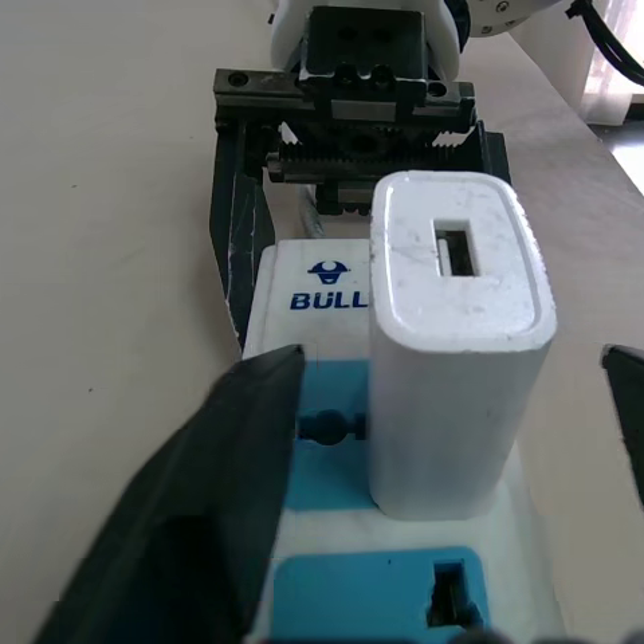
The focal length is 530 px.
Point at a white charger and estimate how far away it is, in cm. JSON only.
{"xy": [462, 348], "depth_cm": 6.6}
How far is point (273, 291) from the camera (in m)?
0.129
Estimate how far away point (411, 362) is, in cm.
6.7
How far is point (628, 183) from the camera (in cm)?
24.4
